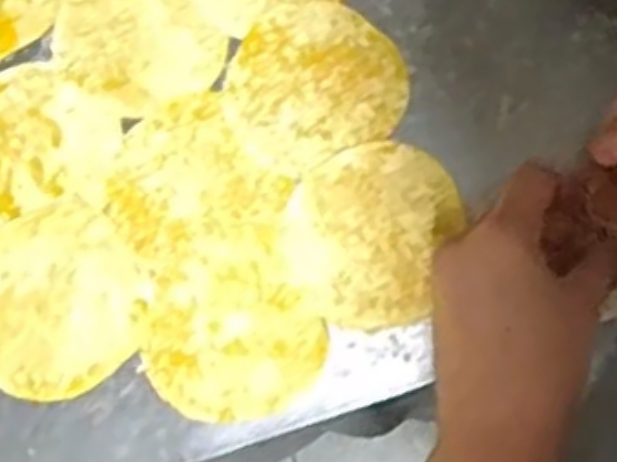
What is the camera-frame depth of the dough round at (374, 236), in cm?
50.5
